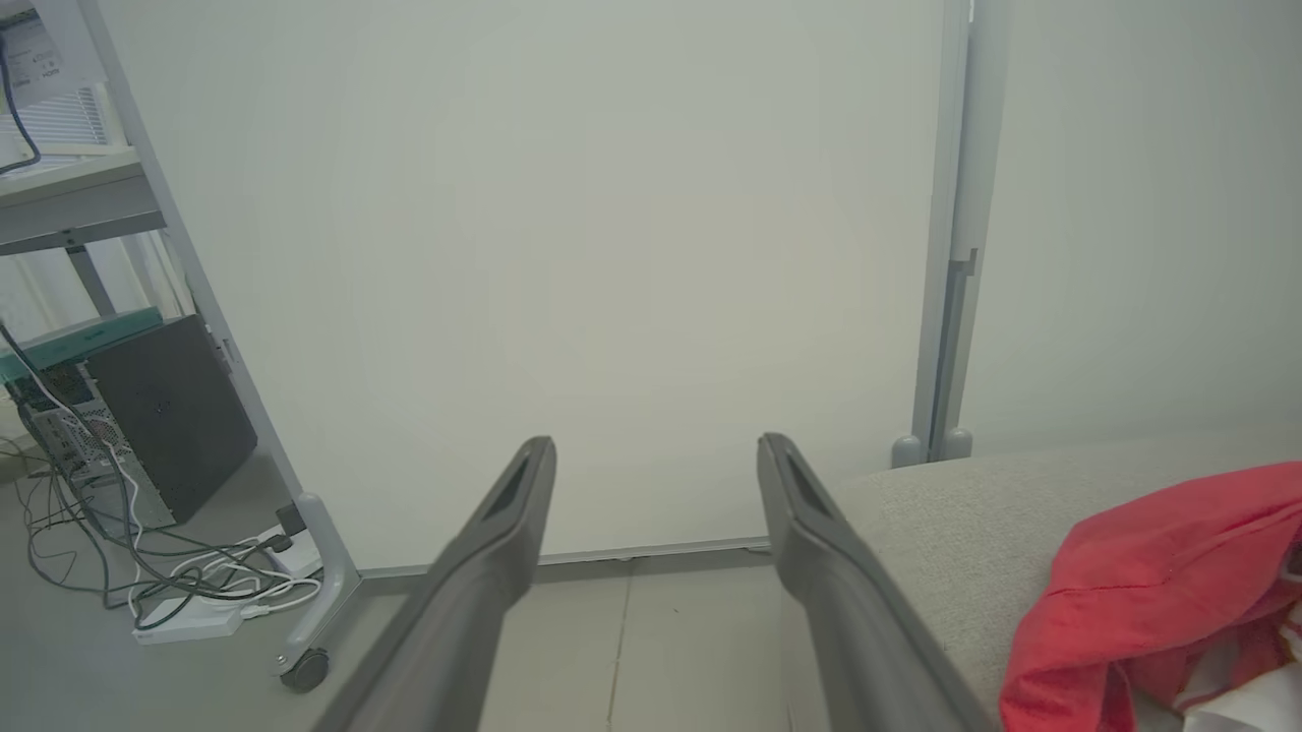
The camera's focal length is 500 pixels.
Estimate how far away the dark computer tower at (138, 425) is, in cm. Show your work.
Real size ≈ 47.5 cm
Edge pixels: (101, 346), (184, 522)
Size in pixels = √((184 - 101)² + (522 - 346)²) = 195 px
Depth = focal length · real size / size in pixels = 500 · 47.5 / 195 = 121.8 cm
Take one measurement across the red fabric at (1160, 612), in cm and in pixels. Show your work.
Real size ≈ 9.3 cm
Edge pixels: (1119, 506), (1186, 679)
Size in pixels = √((1186 - 1119)² + (679 - 506)²) = 186 px
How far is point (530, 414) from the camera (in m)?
0.737
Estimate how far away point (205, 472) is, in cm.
139.9
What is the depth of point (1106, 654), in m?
0.201
